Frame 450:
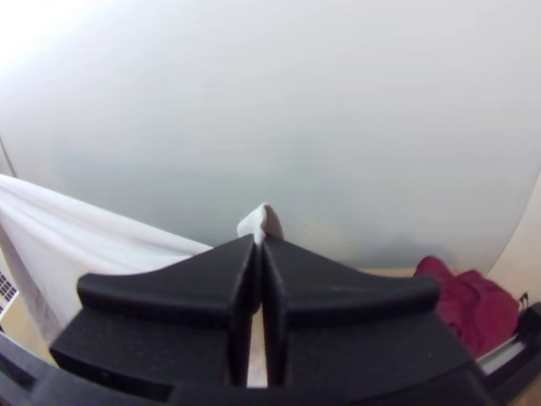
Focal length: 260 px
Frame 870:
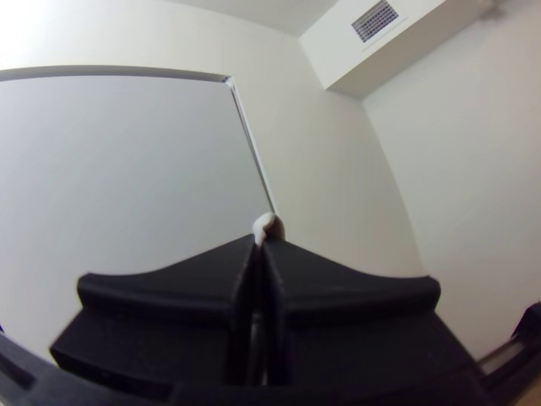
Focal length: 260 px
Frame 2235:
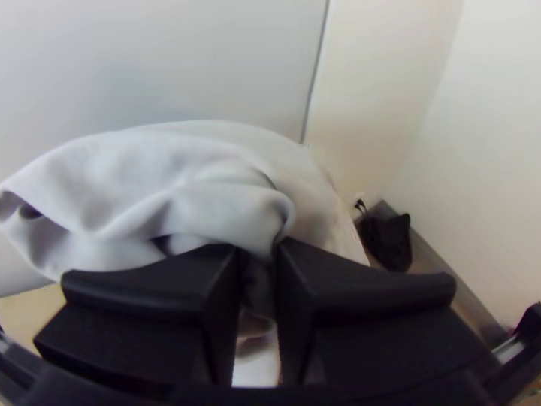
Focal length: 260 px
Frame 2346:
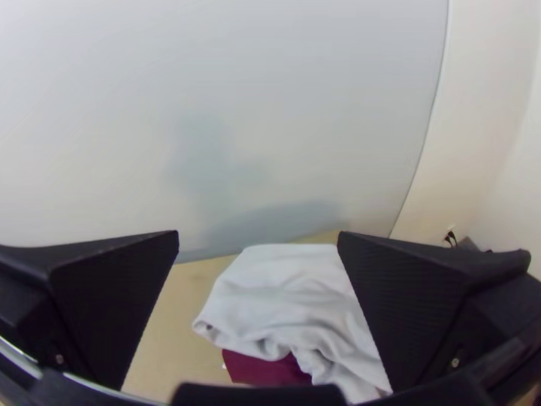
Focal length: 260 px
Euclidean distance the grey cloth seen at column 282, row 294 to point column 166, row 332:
10 inches
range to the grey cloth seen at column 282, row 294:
10 inches
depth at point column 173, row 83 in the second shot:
26 inches
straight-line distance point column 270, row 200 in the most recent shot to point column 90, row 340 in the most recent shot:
19 inches
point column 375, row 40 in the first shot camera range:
14 inches
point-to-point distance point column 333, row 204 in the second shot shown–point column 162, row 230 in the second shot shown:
25 inches
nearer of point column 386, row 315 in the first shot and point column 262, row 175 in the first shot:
point column 386, row 315 in the first shot
